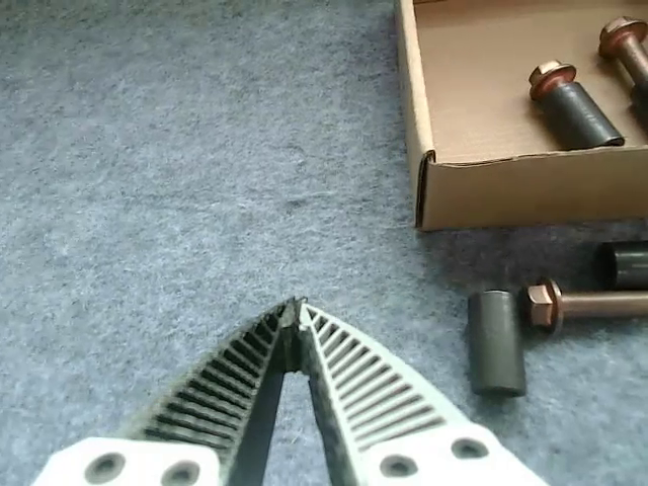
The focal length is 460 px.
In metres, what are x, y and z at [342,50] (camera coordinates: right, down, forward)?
(0.010, -0.110, 0.260)

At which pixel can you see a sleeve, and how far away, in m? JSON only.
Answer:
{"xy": [497, 341], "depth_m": 0.156}

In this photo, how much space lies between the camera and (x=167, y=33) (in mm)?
294

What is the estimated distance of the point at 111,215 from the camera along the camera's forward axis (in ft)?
0.754

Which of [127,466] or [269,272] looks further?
[269,272]

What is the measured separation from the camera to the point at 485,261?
0.186 m

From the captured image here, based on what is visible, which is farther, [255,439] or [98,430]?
[98,430]

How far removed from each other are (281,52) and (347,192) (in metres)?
0.110

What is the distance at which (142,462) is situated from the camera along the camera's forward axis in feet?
0.235

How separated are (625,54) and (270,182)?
0.175m

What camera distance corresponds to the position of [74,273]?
21.6cm

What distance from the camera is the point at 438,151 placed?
0.213 m

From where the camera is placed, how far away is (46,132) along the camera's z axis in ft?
0.881

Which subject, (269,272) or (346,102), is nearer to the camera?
(269,272)

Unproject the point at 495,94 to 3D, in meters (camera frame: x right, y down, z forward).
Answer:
(0.084, -0.073, 0.224)

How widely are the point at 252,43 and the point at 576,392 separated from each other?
0.246 m

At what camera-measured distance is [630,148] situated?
0.477 ft

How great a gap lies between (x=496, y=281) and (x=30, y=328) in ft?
0.665
